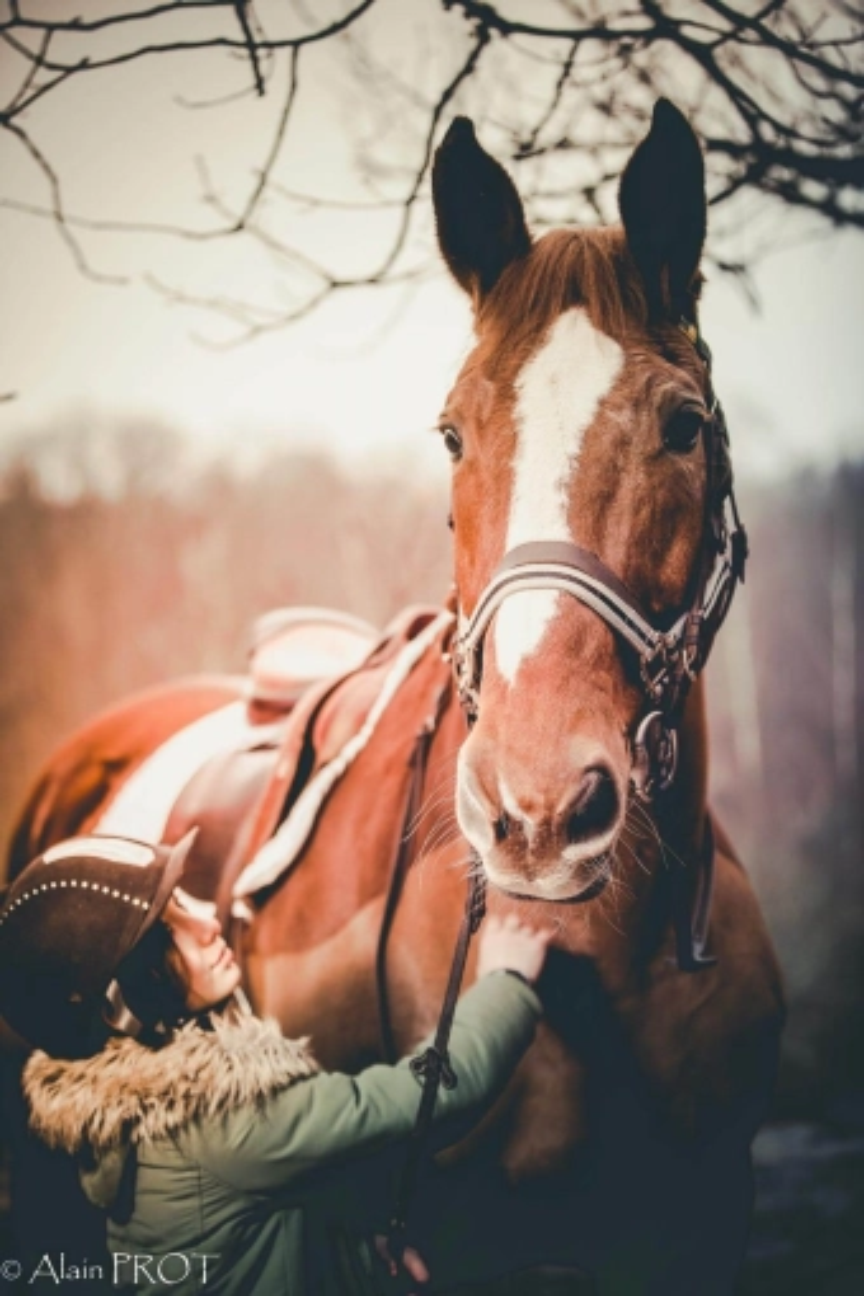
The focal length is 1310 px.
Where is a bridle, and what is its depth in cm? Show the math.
Pixel: (626, 611)
Opposite edges: (468, 722), (728, 433)
Apparent span = sqrt((728 - 468)^2 + (722 - 433)^2) = 389 px
True span: about 31.5 cm
Depth = focal length * true span / apparent span = 1310 * 31.5 / 389 = 106.1 cm
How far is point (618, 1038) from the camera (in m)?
1.242
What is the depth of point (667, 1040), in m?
1.258
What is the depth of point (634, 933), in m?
1.227
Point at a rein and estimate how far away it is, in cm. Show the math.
Pixel: (438, 1060)
Opposite edges: (392, 1254), (473, 852)
Apparent span = sqrt((473 - 392)^2 + (1254 - 852)^2) = 410 px
True span: about 35.6 cm
Depth = focal length * true span / apparent span = 1310 * 35.6 / 410 = 113.7 cm
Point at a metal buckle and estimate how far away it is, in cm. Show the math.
Pixel: (654, 756)
Opposite edges: (649, 799), (659, 712)
Apparent span = sqrt((659 - 649)^2 + (799 - 712)^2) = 88 px
True span: about 7.0 cm
Depth = focal length * true span / apparent span = 1310 * 7.0 / 88 = 104.2 cm
